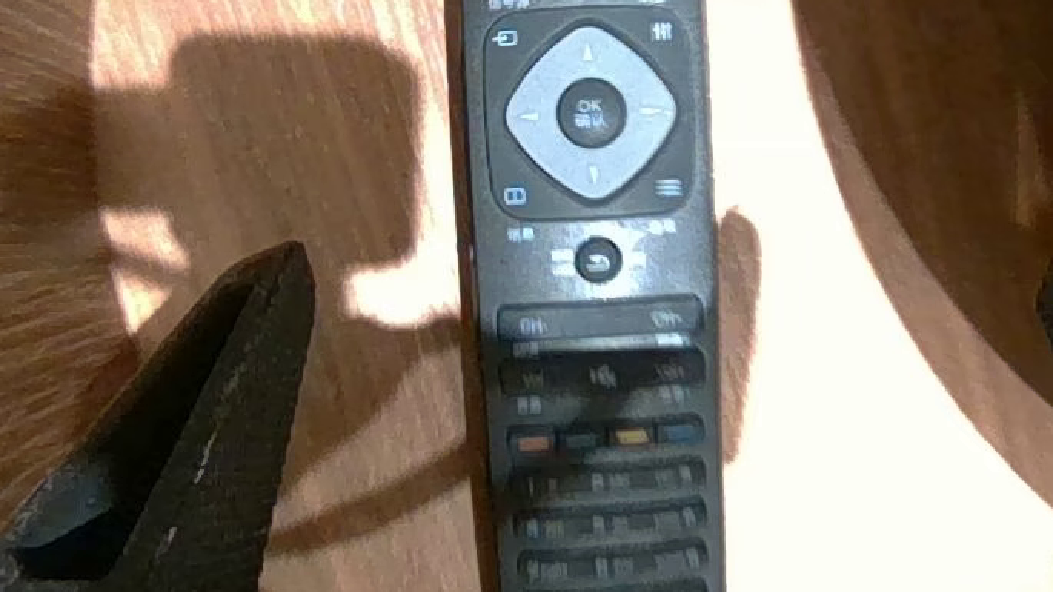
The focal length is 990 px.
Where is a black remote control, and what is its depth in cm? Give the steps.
Position in the image: (589, 274)
Edges: (472, 229), (713, 218)
Span in the image = √((713 - 472)² + (229 - 218)²) = 241 px
Real span ≈ 4.7 cm
Depth = focal length × real span / span in the image = 990 × 4.7 / 241 = 19.3 cm
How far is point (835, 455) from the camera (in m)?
0.229
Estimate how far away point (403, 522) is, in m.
0.218
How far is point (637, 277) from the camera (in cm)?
19.1
